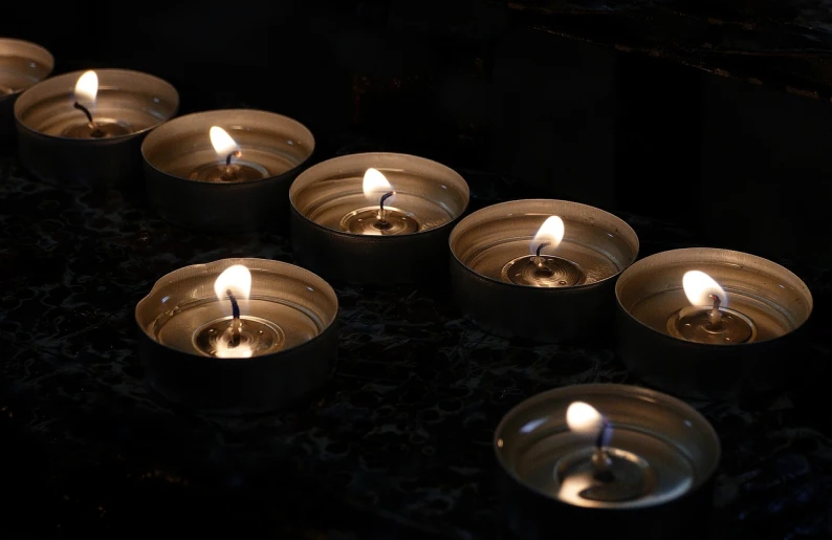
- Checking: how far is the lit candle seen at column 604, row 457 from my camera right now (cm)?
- Relative to the camera, the lit candle seen at column 604, row 457 sits at a depth of 31.2 cm.
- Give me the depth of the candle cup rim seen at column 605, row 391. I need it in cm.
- The camera depth at the candle cup rim seen at column 605, row 391 is 32.3 cm.
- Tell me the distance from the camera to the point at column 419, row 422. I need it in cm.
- The point at column 419, row 422 lies at roughly 33.1 cm from the camera.
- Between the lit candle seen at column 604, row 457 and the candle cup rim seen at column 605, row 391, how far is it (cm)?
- Straight-line distance, the candle cup rim seen at column 605, row 391 to the lit candle seen at column 604, row 457: 1.5 cm.
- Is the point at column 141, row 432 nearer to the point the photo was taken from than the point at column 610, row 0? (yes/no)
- Yes
